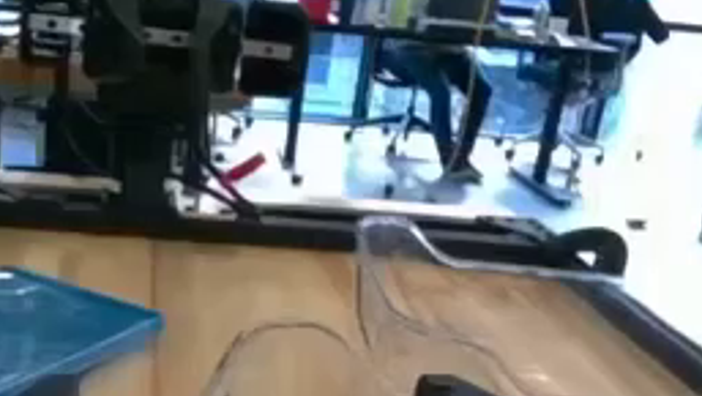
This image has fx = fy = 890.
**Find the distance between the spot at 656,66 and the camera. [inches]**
The depth is 178.5 inches.

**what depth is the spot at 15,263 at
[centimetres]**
I'd estimate 63.4 centimetres.

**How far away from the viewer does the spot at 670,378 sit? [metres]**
Approximately 0.627 metres.

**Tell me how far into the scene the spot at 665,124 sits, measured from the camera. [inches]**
About 179.9 inches from the camera.

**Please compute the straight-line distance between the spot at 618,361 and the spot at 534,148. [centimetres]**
Somewhere around 399.7 centimetres.

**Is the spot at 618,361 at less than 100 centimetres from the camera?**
Yes

